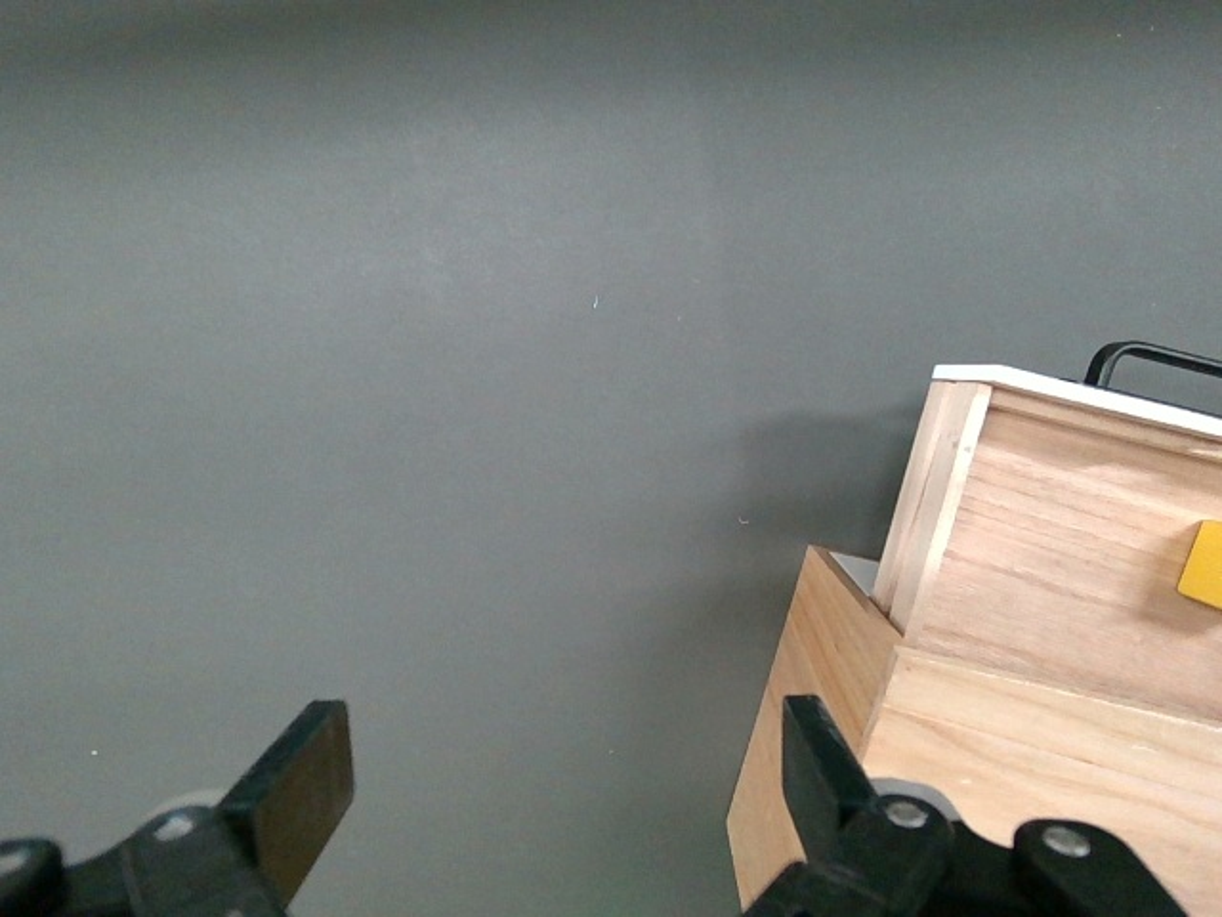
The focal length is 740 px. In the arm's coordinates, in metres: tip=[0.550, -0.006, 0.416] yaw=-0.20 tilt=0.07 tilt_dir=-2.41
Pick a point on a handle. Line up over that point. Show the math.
Handle: pixel (1110, 354)
Where the gripper would land: (626, 467)
Error right in the picture ≈ 0.277 m
Error up in the picture ≈ 0.082 m
Picture right, in the arm's axes = (cos(yaw), sin(yaw)) = (cos(-0.20), sin(-0.20)) = (0.980, -0.199)
Picture up, in the arm's axes = (-sin(yaw), cos(yaw)) = (0.199, 0.980)
Move = error right × picture right + error up × picture up = 0.277 × (0.980, -0.199) + 0.082 × (0.199, 0.980) = (0.288, 0.025) m
Target = tip + move = (0.550, -0.006) + (0.288, 0.025) = (0.838, 0.019) m
Distance to move = √(0.288² + 0.025²) = 0.289 m
Lined up to begin with (within 0.02 m)? 0.289 ≥ 0.02, so no
